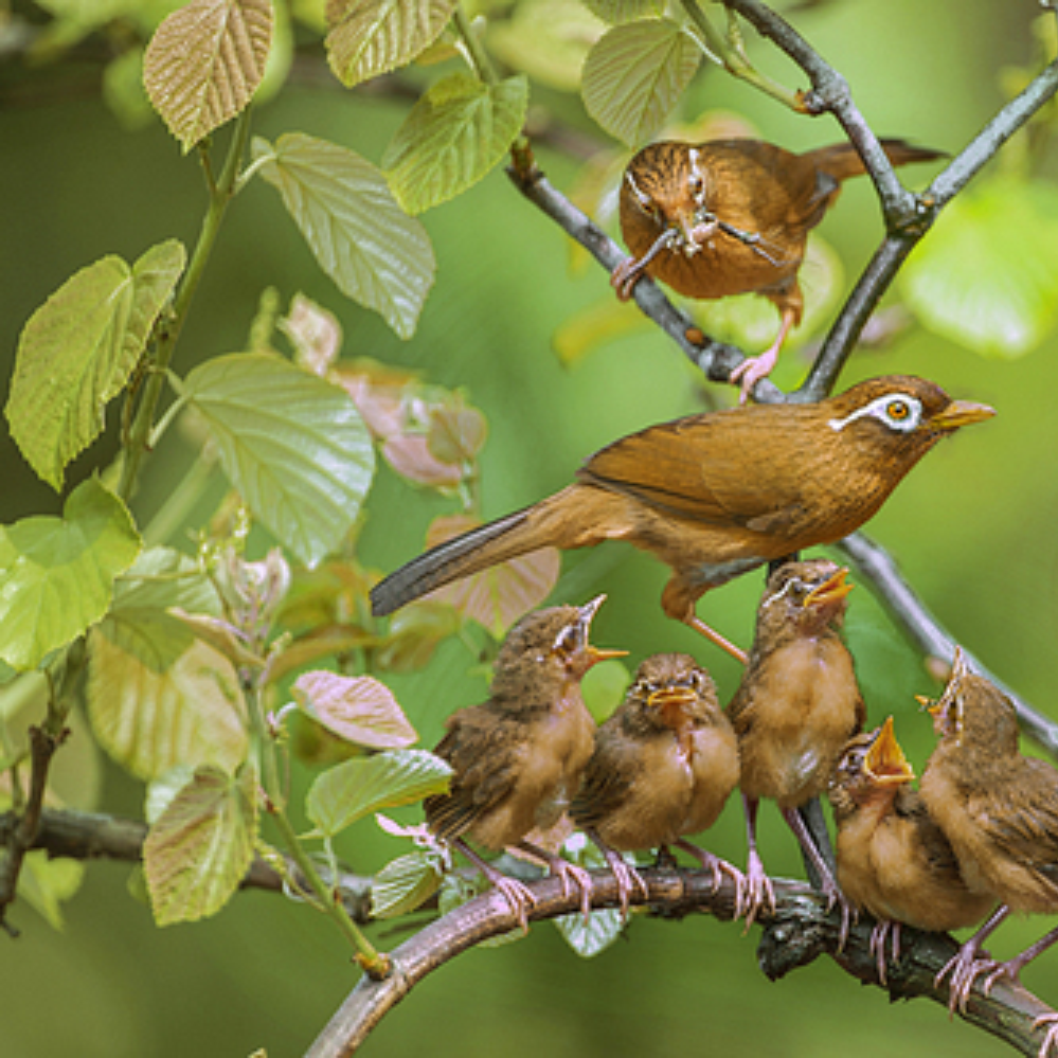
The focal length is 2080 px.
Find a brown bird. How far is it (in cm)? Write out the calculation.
Location: (719, 490)
Opposite edges: (370, 592), (986, 414)
Apparent span = sqrt((986 - 370)**2 + (592 - 414)**2) = 641 px
Actual span ~ 20.7 cm
Distance = focal length * actual span / apparent span = 2080 * 20.7 / 641 = 67.2 cm
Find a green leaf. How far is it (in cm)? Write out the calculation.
Location: (287, 446)
Opposite edges: (223, 357), (347, 532)
Apparent span = sqrt((347 - 223)**2 + (532 - 357)**2) = 214 px
Actual span ~ 7.0 cm
Distance = focal length * actual span / apparent span = 2080 * 7.0 / 214 = 68.0 cm
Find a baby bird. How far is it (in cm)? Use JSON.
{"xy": [1018, 840], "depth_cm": 64.4}
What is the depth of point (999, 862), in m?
0.64
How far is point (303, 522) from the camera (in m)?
0.67
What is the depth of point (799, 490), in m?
0.66
